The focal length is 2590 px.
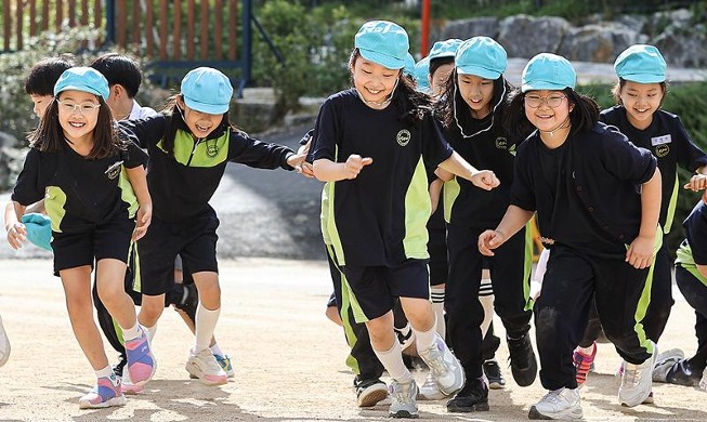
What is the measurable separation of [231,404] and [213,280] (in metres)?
1.05

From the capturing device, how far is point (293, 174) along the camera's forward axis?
95.2 ft

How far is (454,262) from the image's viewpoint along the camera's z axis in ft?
39.7

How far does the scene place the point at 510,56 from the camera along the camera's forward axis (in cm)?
3910

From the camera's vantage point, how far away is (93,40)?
3389 centimetres

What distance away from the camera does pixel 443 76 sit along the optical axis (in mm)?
13244

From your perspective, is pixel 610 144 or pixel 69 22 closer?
pixel 610 144

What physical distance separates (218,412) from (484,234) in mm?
1422

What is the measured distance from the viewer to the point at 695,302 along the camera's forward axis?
1330cm

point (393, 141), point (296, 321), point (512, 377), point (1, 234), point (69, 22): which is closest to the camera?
point (393, 141)

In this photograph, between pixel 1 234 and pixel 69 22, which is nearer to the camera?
pixel 1 234

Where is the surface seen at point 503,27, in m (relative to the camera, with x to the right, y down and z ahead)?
(2.29, -2.80, 39.45)

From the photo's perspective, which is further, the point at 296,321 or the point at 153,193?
the point at 296,321

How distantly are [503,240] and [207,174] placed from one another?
5.92 feet

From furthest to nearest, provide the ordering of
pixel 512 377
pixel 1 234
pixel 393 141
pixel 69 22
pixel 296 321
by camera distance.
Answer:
pixel 69 22, pixel 1 234, pixel 296 321, pixel 512 377, pixel 393 141

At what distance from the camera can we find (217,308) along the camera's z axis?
42.5 feet

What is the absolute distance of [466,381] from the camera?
1194 centimetres

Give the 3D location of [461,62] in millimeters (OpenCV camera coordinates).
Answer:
(498, -685, 11920)

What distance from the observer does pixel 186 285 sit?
1386 cm

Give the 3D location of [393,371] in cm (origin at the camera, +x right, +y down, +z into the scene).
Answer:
(17, 70, 1128)

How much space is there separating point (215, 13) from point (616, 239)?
22.8 m

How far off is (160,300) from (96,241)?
1539 millimetres

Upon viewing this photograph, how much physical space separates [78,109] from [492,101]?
1999 millimetres
